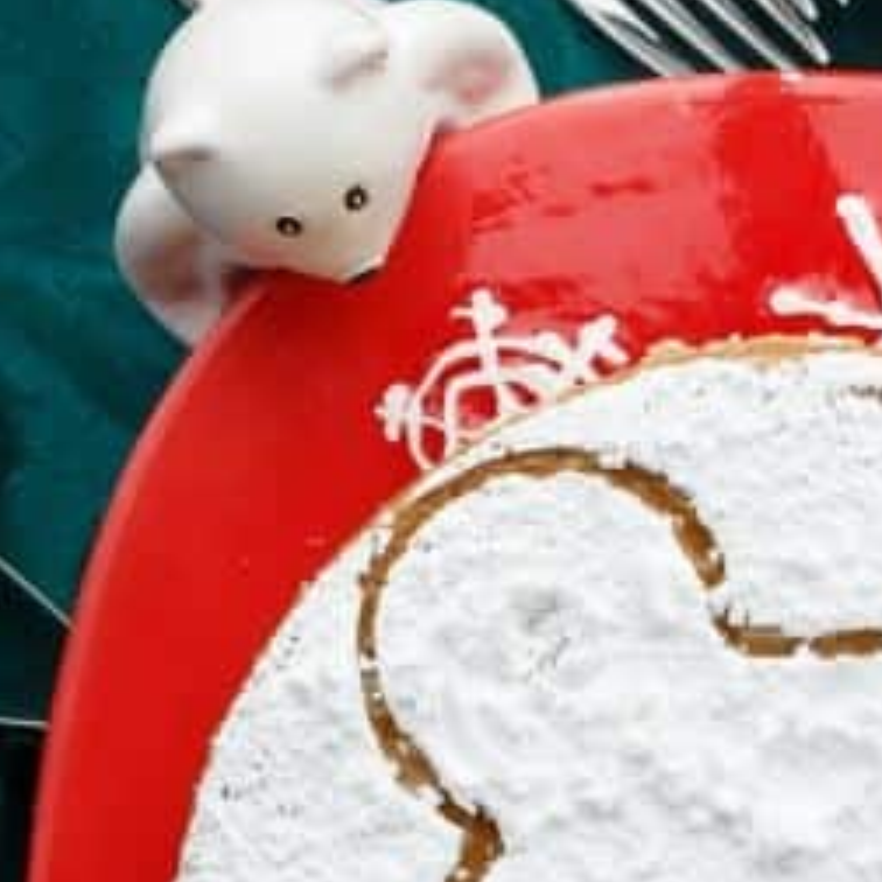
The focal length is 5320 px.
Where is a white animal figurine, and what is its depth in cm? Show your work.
Location: (299, 138)
Opposite edges: (117, 257), (484, 12)
Size in pixels = √((484 - 117)² + (257 - 12)²) = 441 px
Physical size ≈ 5.2 cm
Distance = focal length × physical size / size in pixels = 5320 × 5.2 / 441 = 62.7 cm
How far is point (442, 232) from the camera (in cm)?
64.9
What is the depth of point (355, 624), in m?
0.613
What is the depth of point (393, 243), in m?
0.647
